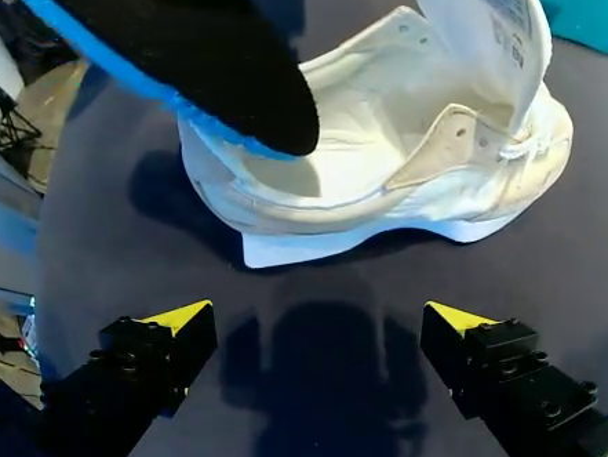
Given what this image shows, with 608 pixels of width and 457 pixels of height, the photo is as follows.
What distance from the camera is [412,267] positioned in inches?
7.46

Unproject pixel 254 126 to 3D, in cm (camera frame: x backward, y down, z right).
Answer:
(-7.2, -2.6, -1.3)

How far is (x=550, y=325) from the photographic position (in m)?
0.164

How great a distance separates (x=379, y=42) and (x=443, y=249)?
0.472 feet

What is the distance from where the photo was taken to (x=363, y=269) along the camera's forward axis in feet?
0.630

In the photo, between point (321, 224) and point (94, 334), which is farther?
point (94, 334)

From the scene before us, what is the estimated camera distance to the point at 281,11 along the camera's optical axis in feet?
0.897

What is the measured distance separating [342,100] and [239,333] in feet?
0.539

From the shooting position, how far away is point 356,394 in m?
0.170

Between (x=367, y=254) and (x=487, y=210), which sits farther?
(x=367, y=254)

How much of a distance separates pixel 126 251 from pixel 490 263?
287 mm

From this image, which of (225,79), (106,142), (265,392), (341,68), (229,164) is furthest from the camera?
(106,142)

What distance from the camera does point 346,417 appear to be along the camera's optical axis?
16.6cm

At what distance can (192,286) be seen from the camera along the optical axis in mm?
197

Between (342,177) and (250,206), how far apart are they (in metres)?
0.090

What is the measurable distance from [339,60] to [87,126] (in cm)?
29.8

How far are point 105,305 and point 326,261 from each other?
188mm

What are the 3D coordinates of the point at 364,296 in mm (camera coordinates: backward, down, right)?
(-187, 46, 40)

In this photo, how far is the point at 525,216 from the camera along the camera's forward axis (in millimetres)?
190

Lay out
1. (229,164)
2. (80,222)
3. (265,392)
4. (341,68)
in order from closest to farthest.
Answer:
(229,164), (341,68), (265,392), (80,222)

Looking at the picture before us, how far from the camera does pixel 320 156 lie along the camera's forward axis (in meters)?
0.188

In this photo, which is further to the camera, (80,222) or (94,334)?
(80,222)

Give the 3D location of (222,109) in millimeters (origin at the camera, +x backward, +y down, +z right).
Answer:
(-63, -28, -20)
